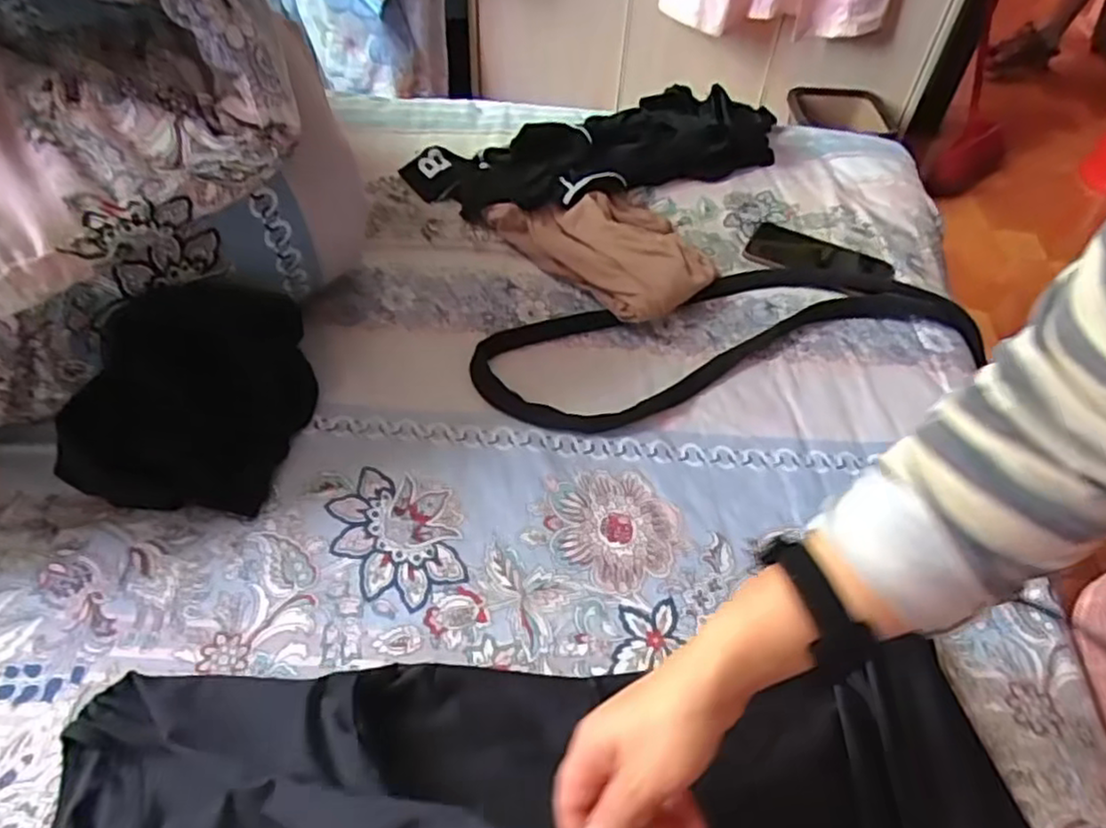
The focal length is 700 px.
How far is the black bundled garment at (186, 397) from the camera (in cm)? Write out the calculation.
Edges: (58, 412), (314, 411)
True size ≈ 22.1 cm
Apparent size = sqrt((314 - 58)^2 + (412 - 411)^2) = 256 px
Distance = focal length * true size / apparent size = 700 * 22.1 / 256 = 60.4 cm
